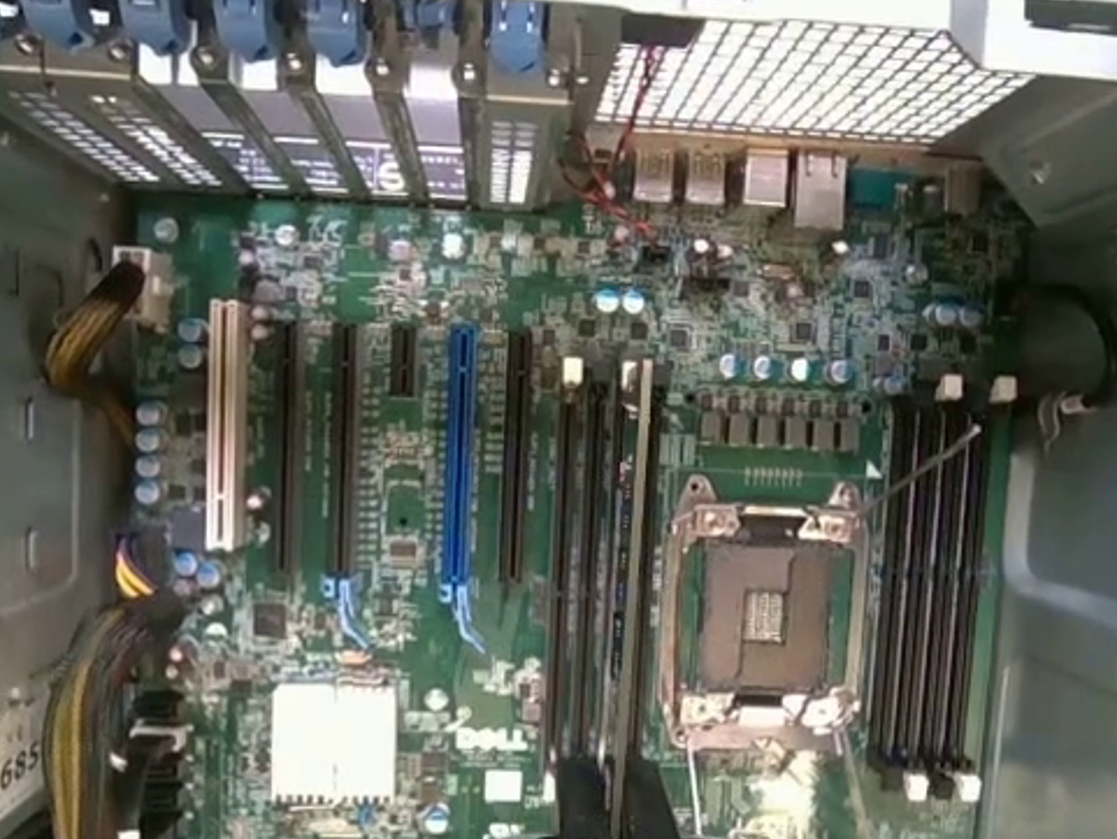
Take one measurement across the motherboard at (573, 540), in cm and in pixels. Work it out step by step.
Physical size ≈ 30.0 cm
Endpoints: (173, 565), (994, 515)
Apparent size = sqrt((994 - 173)^2 + (565 - 515)^2) = 823 px
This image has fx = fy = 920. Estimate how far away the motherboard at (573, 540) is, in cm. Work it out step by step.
Distance from the camera = focal length * physical size / apparent size = 920 * 30.0 / 823 = 33.5 cm
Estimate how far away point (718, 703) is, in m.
0.342
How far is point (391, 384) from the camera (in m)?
0.321
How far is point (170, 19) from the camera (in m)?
0.194
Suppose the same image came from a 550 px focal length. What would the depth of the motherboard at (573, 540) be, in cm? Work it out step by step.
Distance from the camera = focal length * physical size / apparent size = 550 * 30.0 / 823 = 20.0 cm
